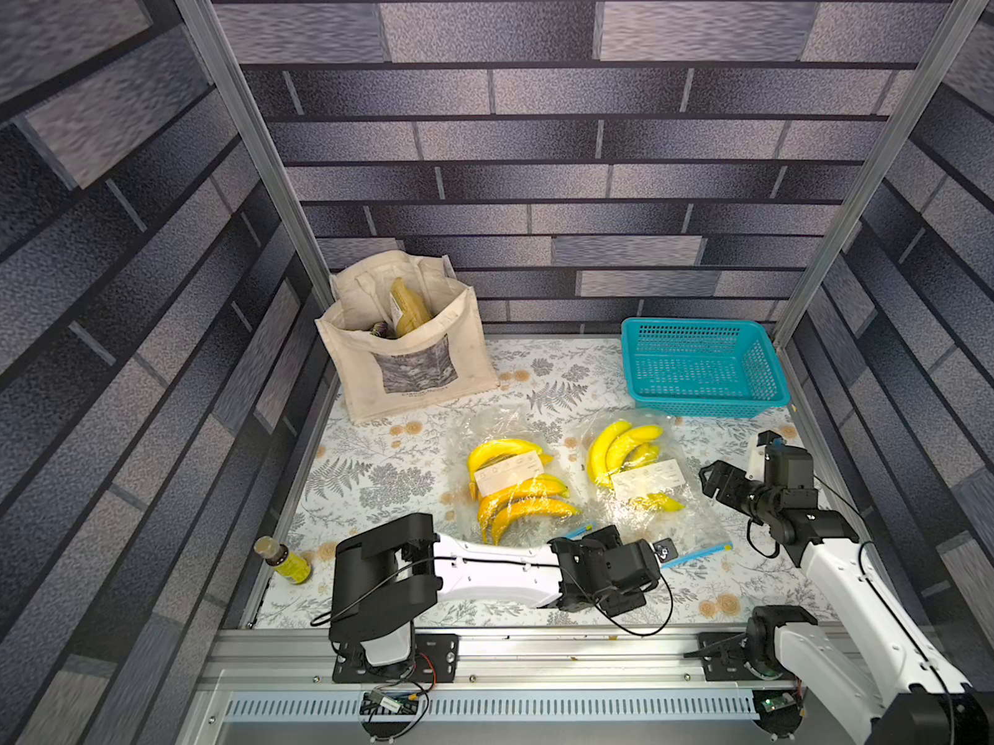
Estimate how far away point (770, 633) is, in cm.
65.3
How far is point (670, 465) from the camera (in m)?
0.900
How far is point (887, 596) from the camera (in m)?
0.494
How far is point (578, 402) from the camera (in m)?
1.096
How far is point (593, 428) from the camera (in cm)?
96.7
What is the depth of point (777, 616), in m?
0.669
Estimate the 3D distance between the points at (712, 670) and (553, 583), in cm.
40.8
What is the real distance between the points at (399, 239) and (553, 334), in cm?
46.6
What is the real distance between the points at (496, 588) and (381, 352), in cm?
52.9
